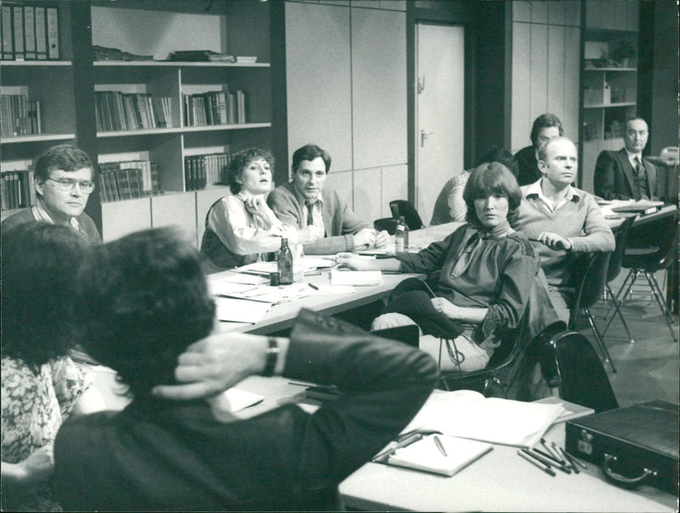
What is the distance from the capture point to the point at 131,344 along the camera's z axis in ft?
3.84

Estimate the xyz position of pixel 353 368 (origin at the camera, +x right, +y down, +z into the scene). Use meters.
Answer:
(0.02, 0.16, 1.16)

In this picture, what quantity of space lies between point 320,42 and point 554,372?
473 cm

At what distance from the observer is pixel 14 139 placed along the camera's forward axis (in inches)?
178

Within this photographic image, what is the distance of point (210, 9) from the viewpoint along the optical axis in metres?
6.14

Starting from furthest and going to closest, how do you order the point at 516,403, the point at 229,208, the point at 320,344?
1. the point at 229,208
2. the point at 516,403
3. the point at 320,344

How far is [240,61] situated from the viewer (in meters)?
6.00

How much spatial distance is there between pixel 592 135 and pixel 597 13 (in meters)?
1.55

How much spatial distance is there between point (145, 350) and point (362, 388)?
320 millimetres

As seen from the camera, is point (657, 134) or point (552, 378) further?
point (657, 134)

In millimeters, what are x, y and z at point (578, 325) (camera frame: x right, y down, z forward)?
(1583, 457, 5355)

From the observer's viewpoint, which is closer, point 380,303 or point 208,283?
point 208,283

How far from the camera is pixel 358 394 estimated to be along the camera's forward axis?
3.87 feet

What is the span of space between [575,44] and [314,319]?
9.66 metres

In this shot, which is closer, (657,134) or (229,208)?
(229,208)

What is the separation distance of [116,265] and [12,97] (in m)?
4.06

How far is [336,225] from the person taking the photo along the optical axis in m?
4.91

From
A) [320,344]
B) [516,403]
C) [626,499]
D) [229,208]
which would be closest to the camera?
[320,344]

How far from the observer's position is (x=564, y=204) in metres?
4.49

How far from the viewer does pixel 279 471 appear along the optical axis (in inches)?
46.9

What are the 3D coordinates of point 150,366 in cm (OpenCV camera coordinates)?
(-28, 16, 118)

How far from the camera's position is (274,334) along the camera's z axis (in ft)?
11.6

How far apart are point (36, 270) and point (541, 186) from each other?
352 cm
